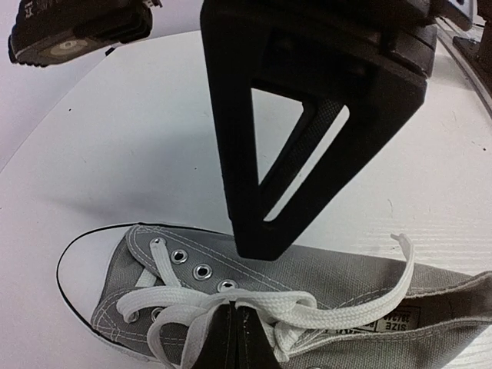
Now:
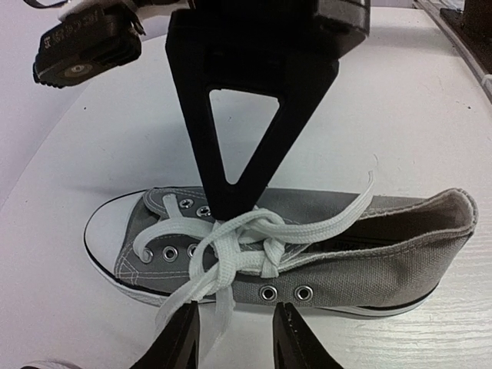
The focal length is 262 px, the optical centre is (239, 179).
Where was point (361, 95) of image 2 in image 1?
hidden
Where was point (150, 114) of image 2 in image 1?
[138, 125]
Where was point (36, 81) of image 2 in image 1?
moved
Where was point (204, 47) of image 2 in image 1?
moved
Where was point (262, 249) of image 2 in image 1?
[273, 334]
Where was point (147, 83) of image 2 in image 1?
[138, 88]
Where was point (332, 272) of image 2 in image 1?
[348, 354]
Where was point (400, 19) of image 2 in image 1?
hidden
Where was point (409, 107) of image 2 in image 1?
[424, 145]
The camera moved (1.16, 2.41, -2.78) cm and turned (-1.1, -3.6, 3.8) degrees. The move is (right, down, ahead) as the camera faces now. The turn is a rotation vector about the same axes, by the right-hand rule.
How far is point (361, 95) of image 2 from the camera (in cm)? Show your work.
Match in image 1: hidden, so can't triangulate
Depth ≈ 23.7 cm
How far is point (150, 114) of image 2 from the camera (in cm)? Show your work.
Match in image 1: (138, 125)
Lens distortion: too large to triangulate
Depth ≈ 32.7 cm
